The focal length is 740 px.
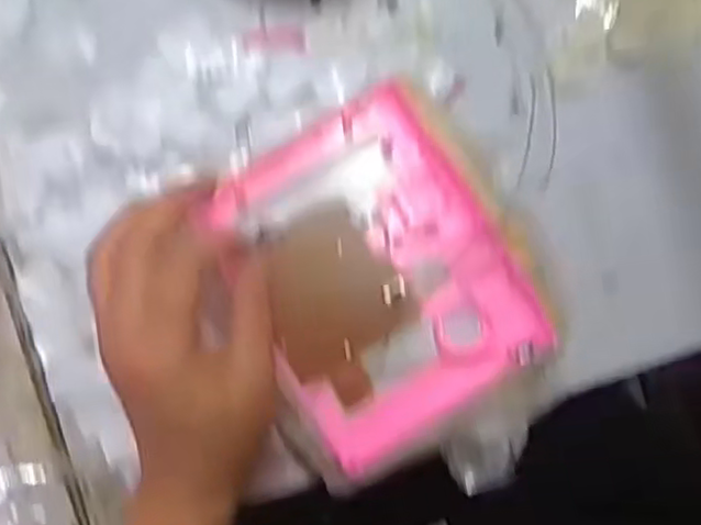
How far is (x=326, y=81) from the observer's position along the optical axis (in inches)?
16.50

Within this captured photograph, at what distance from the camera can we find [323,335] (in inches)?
15.27

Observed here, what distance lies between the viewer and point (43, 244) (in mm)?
414

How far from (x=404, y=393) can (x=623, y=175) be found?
0.186 metres

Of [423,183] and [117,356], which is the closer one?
[117,356]

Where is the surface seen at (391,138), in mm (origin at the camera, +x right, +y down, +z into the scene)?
(22, -66, 397)

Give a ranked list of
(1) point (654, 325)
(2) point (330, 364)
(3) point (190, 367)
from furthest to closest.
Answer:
1. (1) point (654, 325)
2. (2) point (330, 364)
3. (3) point (190, 367)

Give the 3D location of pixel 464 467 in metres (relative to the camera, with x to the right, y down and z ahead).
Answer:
(0.061, 0.111, 0.398)

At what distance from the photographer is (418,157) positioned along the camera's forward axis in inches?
15.60

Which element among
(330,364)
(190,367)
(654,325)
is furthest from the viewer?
(654,325)

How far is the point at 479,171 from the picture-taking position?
396 millimetres

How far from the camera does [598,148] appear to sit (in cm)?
43.8

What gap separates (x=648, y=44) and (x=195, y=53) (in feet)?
0.872

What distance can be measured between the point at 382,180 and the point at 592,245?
136 millimetres

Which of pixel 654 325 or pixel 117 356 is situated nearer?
pixel 117 356

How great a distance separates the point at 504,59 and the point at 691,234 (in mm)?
151

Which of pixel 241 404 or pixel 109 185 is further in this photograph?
pixel 109 185

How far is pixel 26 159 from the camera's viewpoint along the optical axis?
41.7 cm

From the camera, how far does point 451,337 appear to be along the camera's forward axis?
395 millimetres

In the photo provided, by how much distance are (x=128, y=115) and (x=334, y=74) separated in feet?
0.391

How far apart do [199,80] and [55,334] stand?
0.164 m

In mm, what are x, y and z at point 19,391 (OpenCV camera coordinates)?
(-181, 71, 404)

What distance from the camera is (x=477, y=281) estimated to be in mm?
394
